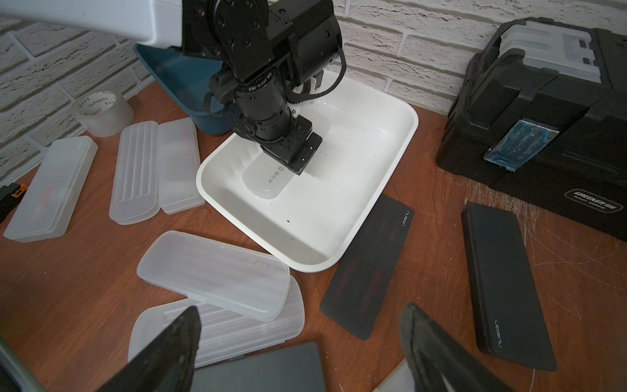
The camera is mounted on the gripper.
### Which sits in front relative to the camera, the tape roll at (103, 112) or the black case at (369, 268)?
It looks like the black case is nearer.

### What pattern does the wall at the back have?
A brick pattern

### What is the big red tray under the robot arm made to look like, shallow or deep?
The tray is white, not red.

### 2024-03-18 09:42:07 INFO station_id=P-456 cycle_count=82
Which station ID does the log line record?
P-456

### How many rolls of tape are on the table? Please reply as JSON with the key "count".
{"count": 1}

